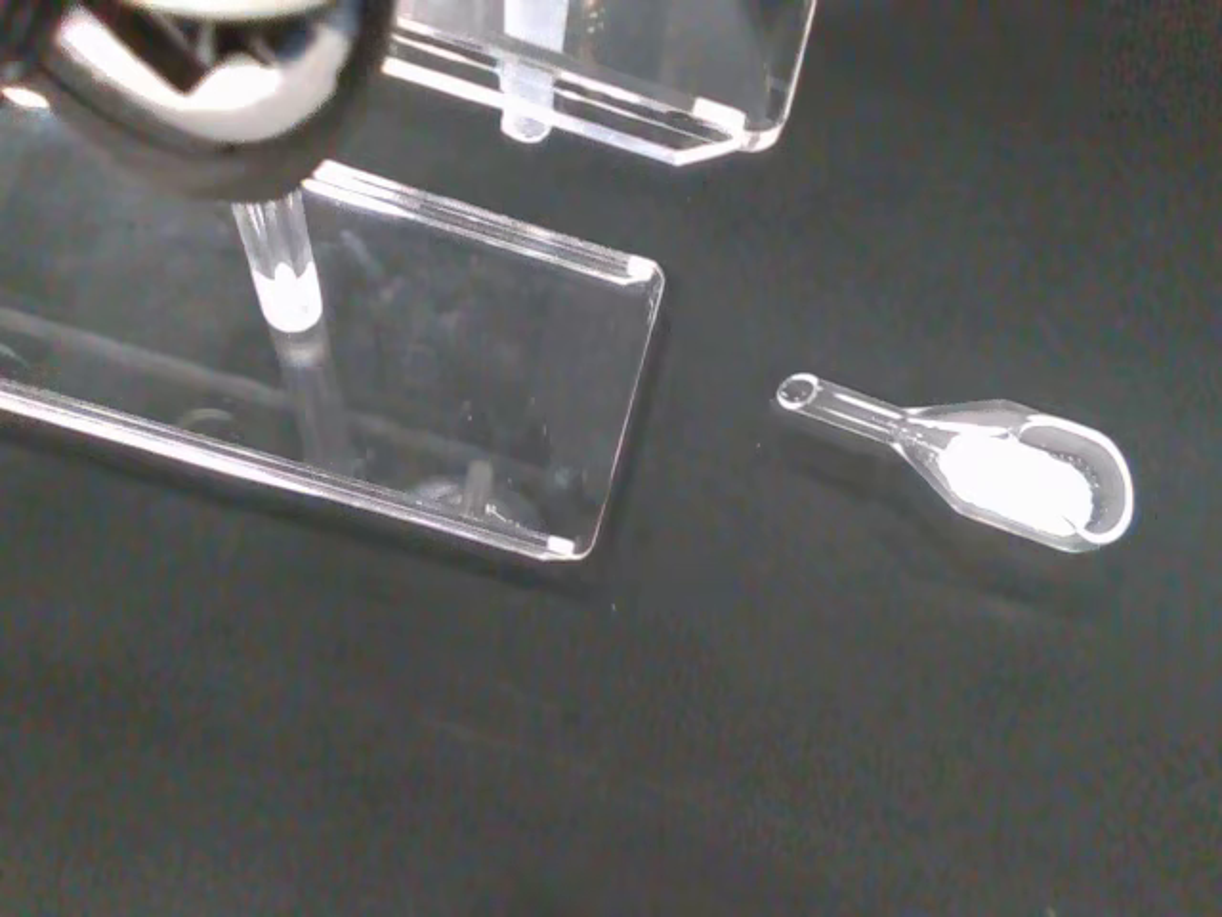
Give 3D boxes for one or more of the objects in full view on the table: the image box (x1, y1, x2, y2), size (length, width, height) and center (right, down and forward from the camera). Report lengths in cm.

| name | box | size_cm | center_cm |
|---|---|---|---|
| clear plastic scoop | [775, 374, 1134, 552] | [10.4, 3.3, 2.2] | [10.1, -0.2, 33.9] |

